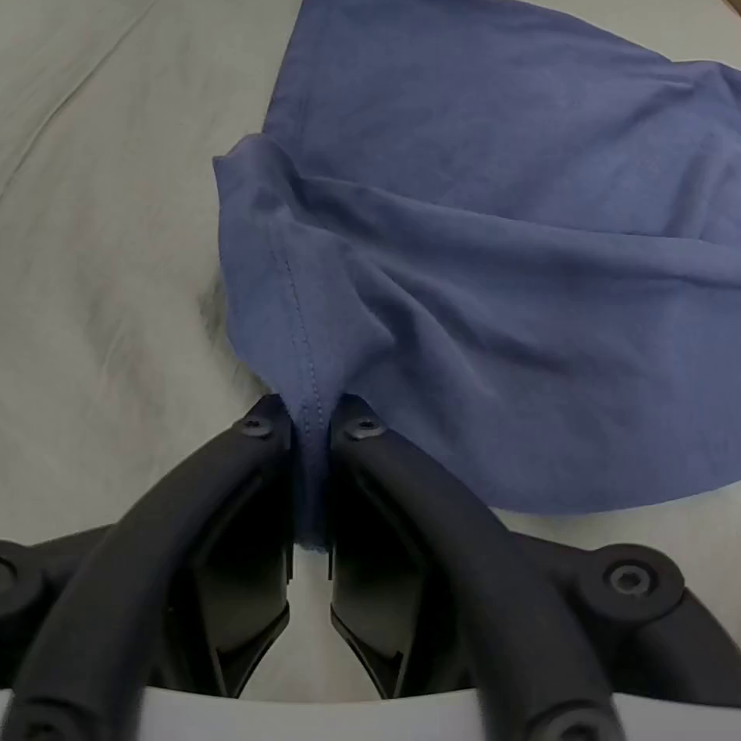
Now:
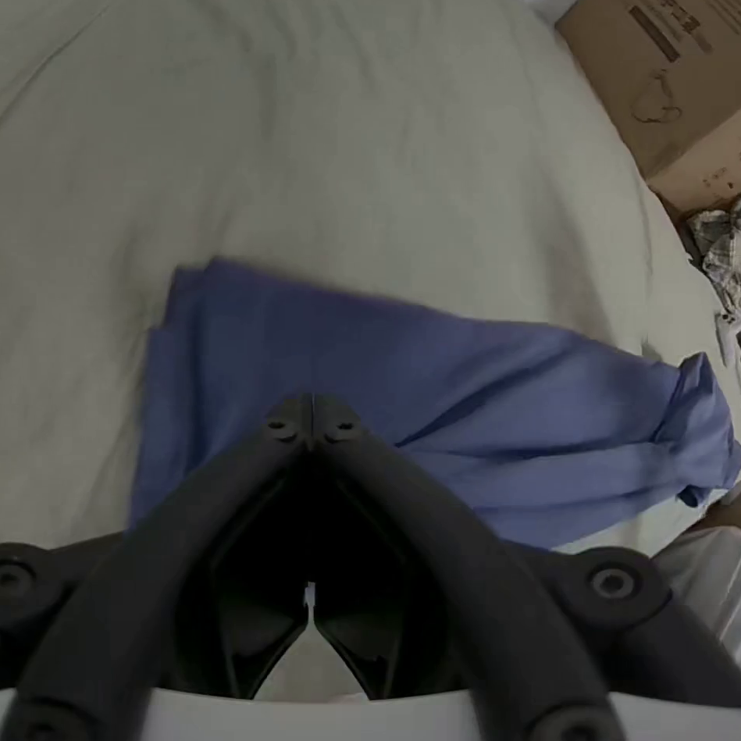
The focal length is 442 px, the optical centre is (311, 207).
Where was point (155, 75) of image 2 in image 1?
[182, 106]
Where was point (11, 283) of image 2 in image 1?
out of view
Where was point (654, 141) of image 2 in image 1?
out of view
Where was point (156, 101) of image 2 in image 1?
[181, 141]
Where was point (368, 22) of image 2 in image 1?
out of view
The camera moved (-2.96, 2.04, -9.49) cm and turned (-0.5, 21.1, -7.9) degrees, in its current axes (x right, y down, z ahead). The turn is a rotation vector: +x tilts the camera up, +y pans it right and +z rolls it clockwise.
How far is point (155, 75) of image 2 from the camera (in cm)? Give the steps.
Match in image 1: (182, 106)
Lens distortion: too large to triangulate
Depth ~ 27.8 cm
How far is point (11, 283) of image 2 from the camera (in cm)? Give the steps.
Match in image 1: out of view, so can't triangulate
Depth ~ 17.1 cm
